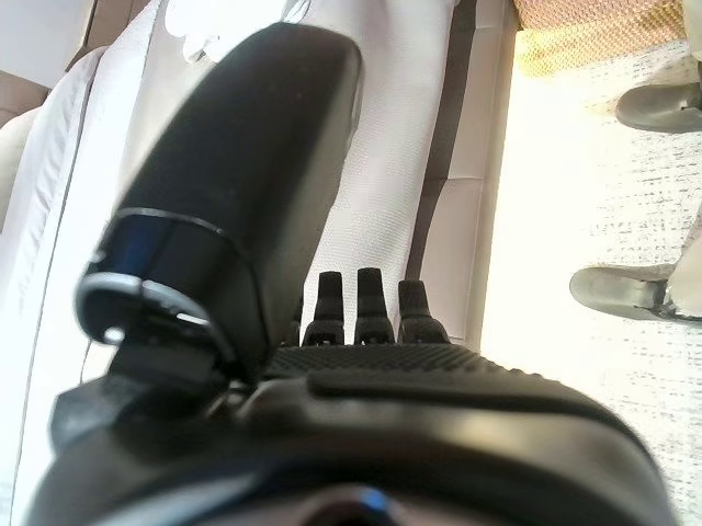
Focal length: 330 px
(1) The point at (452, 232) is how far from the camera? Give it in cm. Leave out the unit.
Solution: 47.7
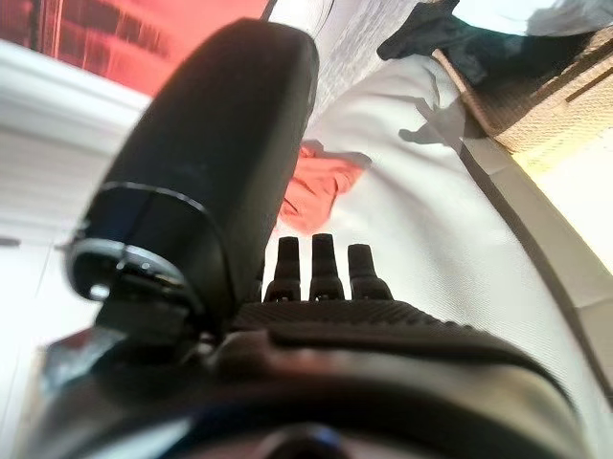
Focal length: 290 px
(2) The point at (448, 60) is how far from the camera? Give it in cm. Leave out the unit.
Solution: 58.7
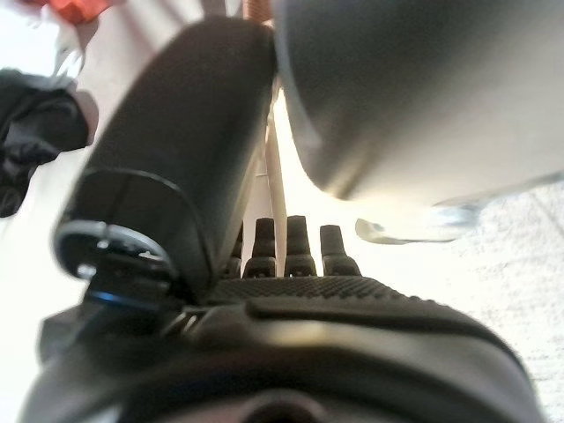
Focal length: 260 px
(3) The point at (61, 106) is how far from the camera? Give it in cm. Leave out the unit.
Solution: 38.2
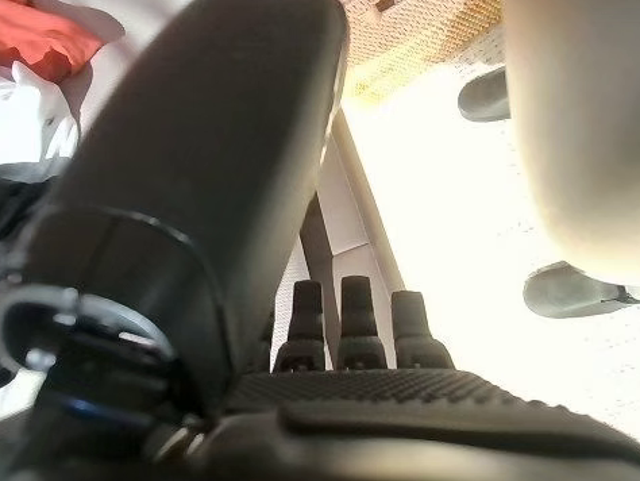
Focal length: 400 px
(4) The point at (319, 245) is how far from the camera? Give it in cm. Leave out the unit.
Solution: 48.3
